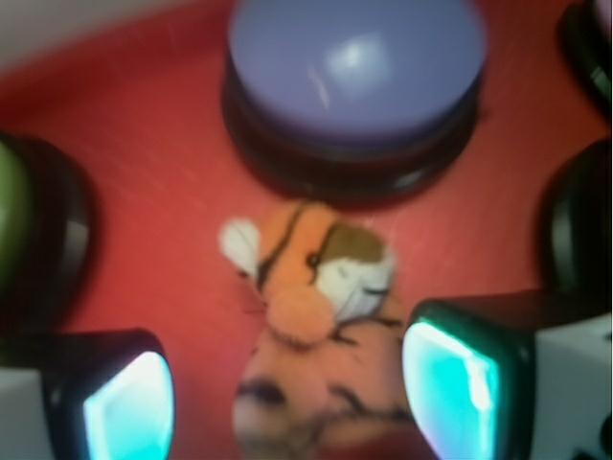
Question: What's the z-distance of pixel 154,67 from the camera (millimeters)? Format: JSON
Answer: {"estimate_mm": 129}

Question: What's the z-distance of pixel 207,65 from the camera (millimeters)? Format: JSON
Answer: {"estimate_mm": 129}

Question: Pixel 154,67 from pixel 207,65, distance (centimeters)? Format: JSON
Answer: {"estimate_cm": 2.3}

